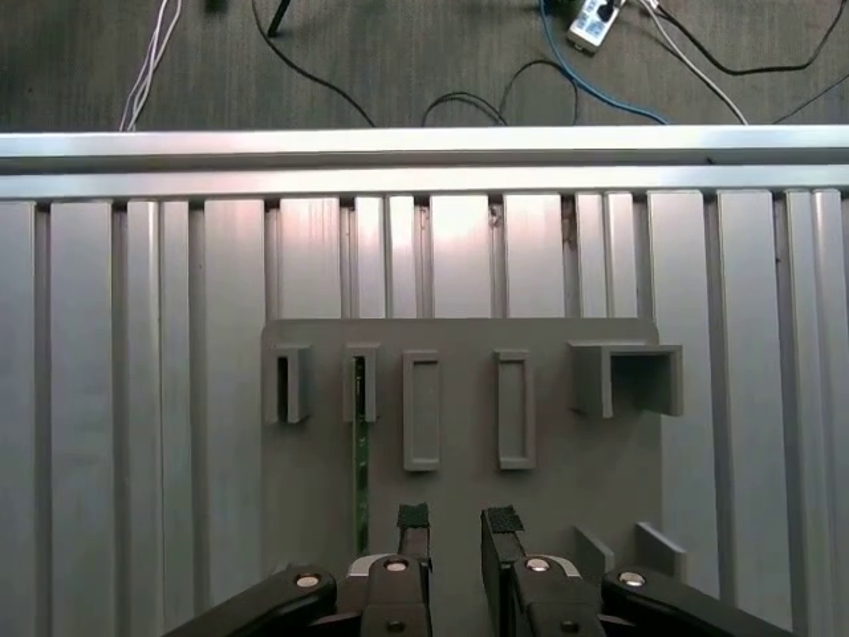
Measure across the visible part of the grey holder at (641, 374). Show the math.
Actual size ≈ 5.0 cm
Edge pixels: (573, 380), (682, 380)
Size in the image = 682 - 573 = 109 px
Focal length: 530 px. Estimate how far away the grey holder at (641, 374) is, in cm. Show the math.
Distance = focal length · actual size / size in the image = 530 · 5.0 / 109 = 24.3 cm
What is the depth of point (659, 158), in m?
0.292
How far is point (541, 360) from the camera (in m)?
0.272
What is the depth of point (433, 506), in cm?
26.7
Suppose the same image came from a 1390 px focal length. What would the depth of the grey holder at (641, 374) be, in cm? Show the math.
Distance = focal length · actual size / size in the image = 1390 · 5.0 / 109 = 63.8 cm
